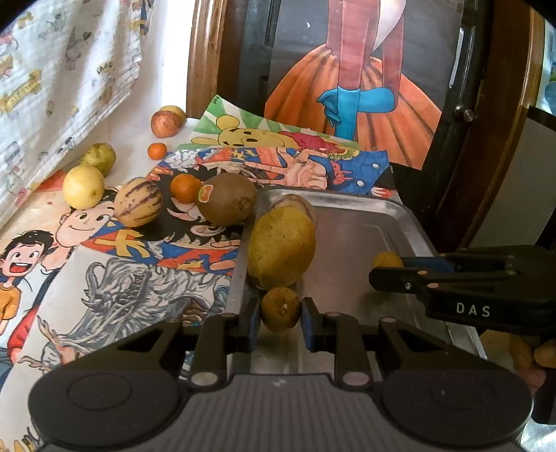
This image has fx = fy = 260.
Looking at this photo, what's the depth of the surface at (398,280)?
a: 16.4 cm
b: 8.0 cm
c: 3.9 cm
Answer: a
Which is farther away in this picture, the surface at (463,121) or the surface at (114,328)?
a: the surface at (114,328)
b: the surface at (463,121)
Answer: b
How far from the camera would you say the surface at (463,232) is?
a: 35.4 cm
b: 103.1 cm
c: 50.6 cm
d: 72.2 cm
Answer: d
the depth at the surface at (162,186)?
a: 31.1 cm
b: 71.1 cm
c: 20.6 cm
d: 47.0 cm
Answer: a
